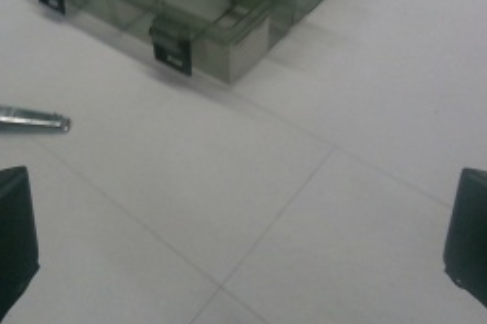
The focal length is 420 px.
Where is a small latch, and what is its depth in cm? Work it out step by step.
Position in the image: (169, 33)
Edges: (170, 20), (170, 66)
Size in pixels = 66 - 20 = 46 px
Actual size ~ 2.7 cm
Depth = focal length * actual size / size in pixels = 420 * 2.7 / 46 = 24.7 cm
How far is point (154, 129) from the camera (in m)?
0.235
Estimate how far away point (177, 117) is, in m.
0.238
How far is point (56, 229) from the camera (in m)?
0.205
